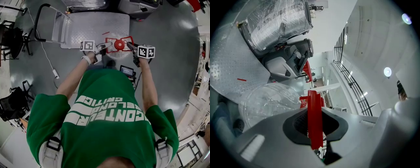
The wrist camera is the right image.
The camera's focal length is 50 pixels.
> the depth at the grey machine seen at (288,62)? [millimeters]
648 millimeters
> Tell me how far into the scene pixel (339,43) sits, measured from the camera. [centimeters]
306.1 centimeters
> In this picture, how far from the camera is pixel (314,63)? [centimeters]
541.0 centimeters
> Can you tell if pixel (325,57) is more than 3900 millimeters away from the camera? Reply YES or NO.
YES
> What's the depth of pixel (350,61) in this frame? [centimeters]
441.9 centimeters
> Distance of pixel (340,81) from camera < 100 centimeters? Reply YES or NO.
NO
